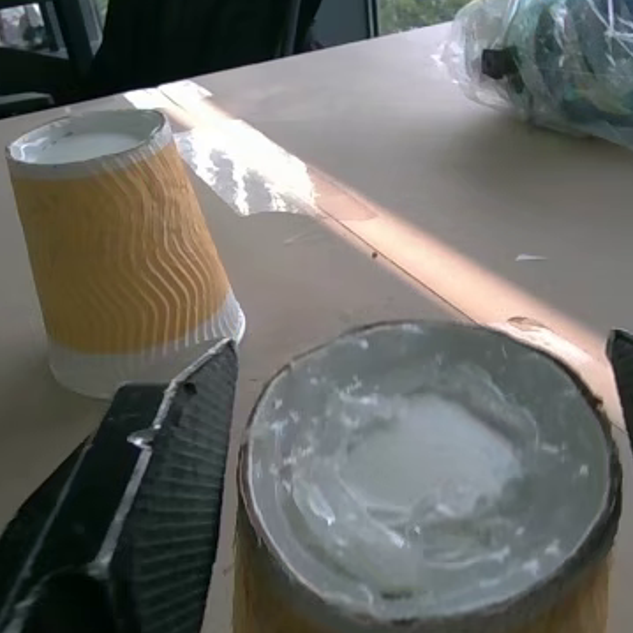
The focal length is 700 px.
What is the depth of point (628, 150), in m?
0.397
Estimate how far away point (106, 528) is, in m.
0.061
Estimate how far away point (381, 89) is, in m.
0.546
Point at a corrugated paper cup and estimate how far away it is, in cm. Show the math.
Position in the image: (129, 275)
Endpoints: (32, 272), (205, 224)
Size in the image = sqrt((205 - 32)^2 + (272 - 224)^2) = 180 px
Physical size: about 6.0 cm
Depth = focal length * physical size / size in the image = 700 * 6.0 / 180 = 23.3 cm
